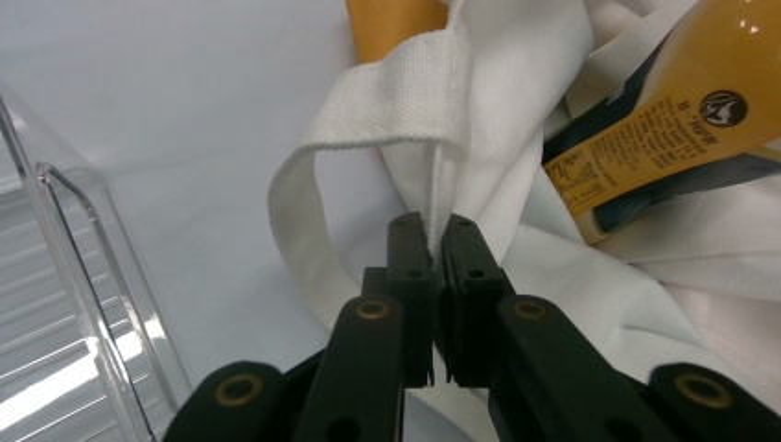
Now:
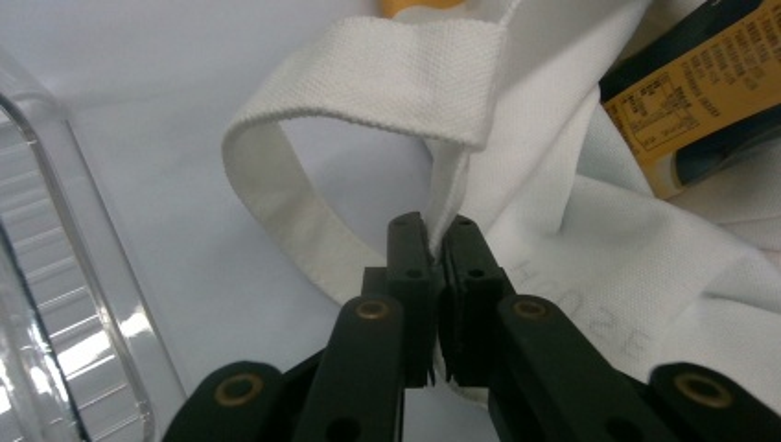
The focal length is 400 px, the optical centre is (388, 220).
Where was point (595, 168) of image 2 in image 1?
[537, 217]
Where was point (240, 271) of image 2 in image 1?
[245, 307]
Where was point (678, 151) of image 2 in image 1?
[594, 209]
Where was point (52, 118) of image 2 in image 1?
[94, 185]
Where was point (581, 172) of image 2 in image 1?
[524, 221]
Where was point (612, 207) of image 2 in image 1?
[543, 253]
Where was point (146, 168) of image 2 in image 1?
[169, 224]
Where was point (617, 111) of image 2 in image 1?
[550, 174]
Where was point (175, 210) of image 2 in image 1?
[193, 258]
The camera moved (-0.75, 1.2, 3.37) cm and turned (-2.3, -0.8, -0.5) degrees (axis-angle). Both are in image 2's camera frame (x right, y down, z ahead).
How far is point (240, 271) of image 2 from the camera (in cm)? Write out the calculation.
Match in image 1: (245, 307)
Lens distortion: small
Corrected for the turn = (245, 307) rotated by (2.3, 0.8, 0.5) degrees = (252, 289)
Disparity in y = 289 − 271 = 18 px
Pixels from centre = 289 − 220 = 69 px
Depth = (focal length × move down − pixels from centre × move ahead) / disparity = (400 × 1.2 − 69 × 3.37) / 18 = (480 − 232.53) / 18 = 247.47 / 18 = 13.7 cm
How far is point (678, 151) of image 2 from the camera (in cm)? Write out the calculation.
Match in image 1: (594, 209)
Lens distortion: small
Corrected for the turn = (594, 209) rotated by (2.3, 0.8, 0.5) degrees = (602, 195)
Disparity in x = 602 − 678 = -76 px
Pixels from centre = 602 − 388 = 214 px
Depth = (focal length × move right − pixels from centre × move ahead) / disparity = (400 × (-0.75) − 214 × 3.37) / (-76) = (-300 − 721.18) / (-76) = -1021.18 / (-76) = 13.4 cm
